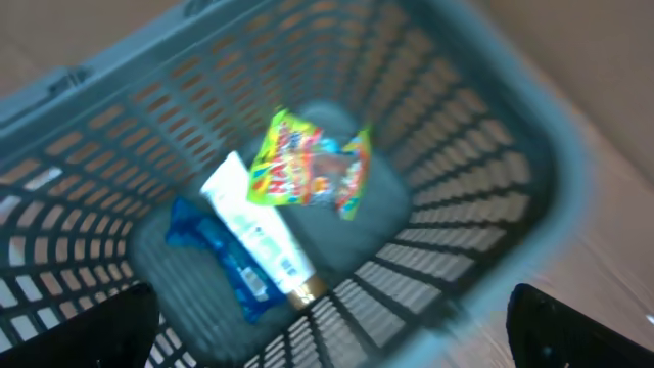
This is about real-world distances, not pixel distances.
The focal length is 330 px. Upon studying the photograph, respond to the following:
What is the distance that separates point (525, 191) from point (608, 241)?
39.7cm

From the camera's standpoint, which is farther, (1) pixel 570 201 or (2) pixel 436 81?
(2) pixel 436 81

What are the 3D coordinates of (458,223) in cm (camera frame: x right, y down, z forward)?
(13.3, 3.9, 33.7)

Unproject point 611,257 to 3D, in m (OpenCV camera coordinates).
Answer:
(0.452, 0.114, 0.523)

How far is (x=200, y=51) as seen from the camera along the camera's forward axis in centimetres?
26.8

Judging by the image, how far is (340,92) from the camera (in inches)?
18.45

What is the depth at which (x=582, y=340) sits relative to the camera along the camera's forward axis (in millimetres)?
64

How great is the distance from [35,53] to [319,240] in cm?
50.9

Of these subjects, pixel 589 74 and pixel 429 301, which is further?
pixel 589 74

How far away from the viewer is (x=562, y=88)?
0.572 m

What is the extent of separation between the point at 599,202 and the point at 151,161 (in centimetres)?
66.2

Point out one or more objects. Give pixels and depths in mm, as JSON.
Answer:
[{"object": "candy bag", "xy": [306, 163], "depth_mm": 435}, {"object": "tube", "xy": [255, 230], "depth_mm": 416}, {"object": "blue pack", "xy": [221, 260], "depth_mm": 402}]

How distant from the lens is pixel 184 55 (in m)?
0.260

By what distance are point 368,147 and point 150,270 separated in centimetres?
33.1

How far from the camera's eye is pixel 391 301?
11.61 inches

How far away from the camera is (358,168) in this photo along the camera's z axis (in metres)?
0.436

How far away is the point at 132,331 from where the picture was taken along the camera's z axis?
0.278ft

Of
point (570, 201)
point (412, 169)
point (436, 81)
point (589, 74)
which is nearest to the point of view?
point (570, 201)
